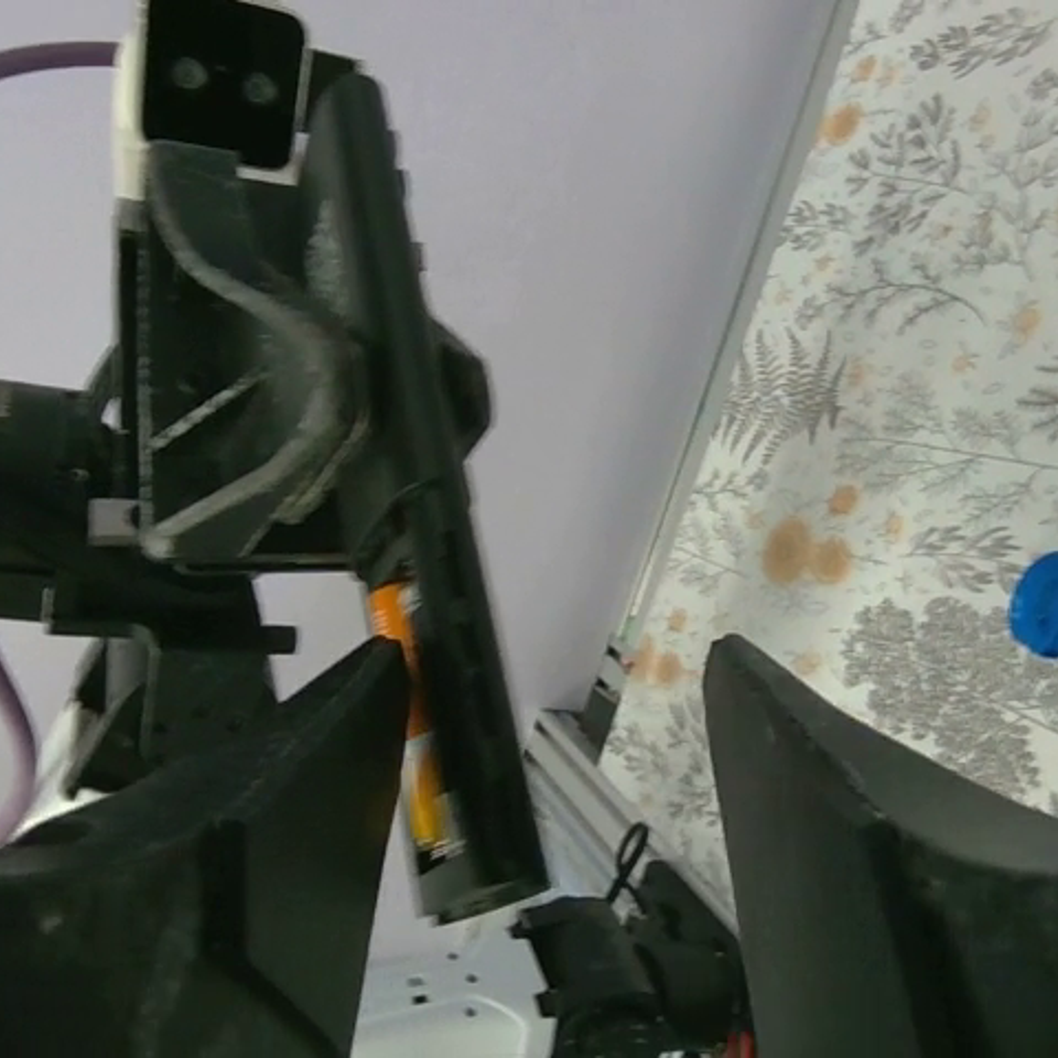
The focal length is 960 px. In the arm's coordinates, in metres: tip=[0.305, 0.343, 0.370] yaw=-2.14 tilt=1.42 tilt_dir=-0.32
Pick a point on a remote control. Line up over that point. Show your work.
Remote control: pixel (437, 574)
Spot straight below the gripper: (554, 656)
Offset right in the picture ≈ 0.001 m
Offset up in the picture ≈ 0.009 m
Picture right, in the arm's axes = (cos(yaw), sin(yaw)) = (cos(-2.14), sin(-2.14)) = (-0.539, -0.842)
Picture up, in the arm's axes = (-sin(yaw), cos(yaw)) = (0.842, -0.539)
Move = offset right × picture right + offset up × picture up = 0.001 × (-0.539, -0.842) + 0.009 × (0.842, -0.539) = (0.007, -0.006) m
New position = tip + move = (0.305, 0.343) + (0.007, -0.006) = (0.312, 0.337) m
Length of the move = √(0.007² + (-0.006)²) = 0.009 m
Lined up to begin with (within 0.02 m)? 0.009 < 0.02, so yes
